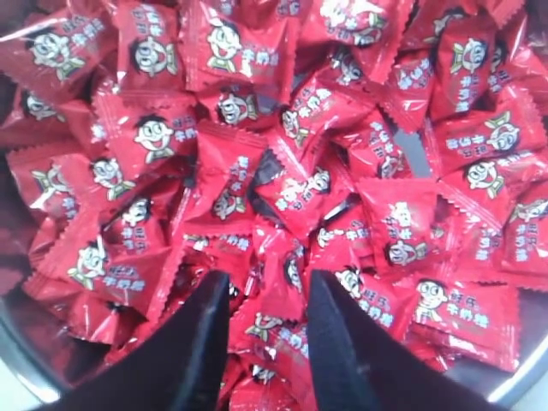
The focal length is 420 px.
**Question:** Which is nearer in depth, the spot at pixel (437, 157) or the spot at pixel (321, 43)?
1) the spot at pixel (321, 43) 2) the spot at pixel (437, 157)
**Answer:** 1)

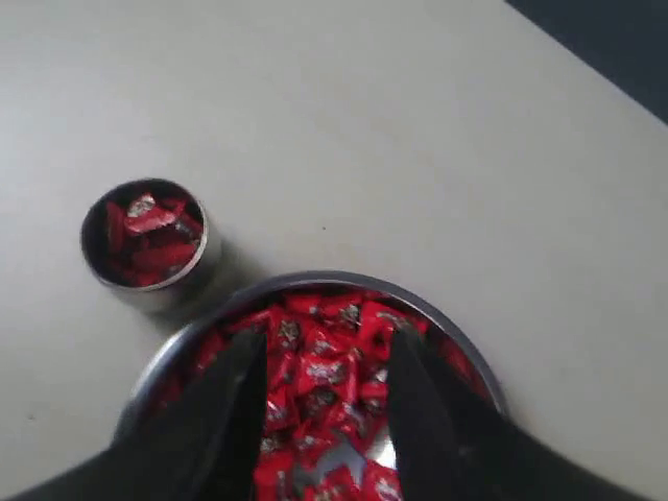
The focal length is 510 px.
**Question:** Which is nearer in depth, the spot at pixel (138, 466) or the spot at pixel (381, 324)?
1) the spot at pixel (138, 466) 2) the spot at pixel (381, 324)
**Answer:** 1)

